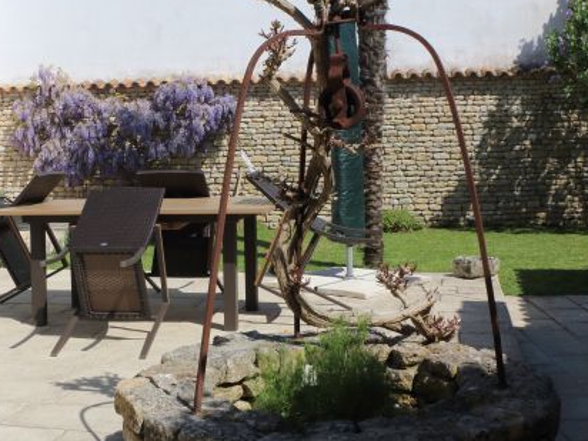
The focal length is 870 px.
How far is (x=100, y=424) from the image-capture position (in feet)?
12.6

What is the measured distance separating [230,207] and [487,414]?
3.18 meters

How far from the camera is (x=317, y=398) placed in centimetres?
301

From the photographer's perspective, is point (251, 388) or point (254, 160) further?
point (254, 160)

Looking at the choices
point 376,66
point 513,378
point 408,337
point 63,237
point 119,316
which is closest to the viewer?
point 513,378

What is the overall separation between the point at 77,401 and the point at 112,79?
999 centimetres

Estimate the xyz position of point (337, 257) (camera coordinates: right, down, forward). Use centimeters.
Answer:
(48, 42, 1007)

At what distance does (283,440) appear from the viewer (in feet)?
8.70

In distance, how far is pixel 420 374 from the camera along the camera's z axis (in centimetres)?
364

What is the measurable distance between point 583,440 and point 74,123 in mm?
10422

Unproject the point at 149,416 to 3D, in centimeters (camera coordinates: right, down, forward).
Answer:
(-47, 63, 286)

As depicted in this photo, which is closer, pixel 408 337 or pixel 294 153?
pixel 408 337

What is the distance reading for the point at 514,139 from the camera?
13.1 meters

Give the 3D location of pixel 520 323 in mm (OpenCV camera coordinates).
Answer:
(1561, 707, 6316)

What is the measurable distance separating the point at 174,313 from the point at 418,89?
7.89m

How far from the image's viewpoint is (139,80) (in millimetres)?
13435

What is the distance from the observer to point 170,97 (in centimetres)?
1300

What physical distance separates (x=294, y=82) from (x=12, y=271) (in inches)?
286

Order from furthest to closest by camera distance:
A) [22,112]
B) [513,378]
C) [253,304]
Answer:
[22,112], [253,304], [513,378]

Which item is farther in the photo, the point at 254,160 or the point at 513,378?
the point at 254,160

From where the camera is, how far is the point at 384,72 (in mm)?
8573

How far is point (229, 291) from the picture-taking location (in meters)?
5.63

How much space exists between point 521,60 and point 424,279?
248 inches
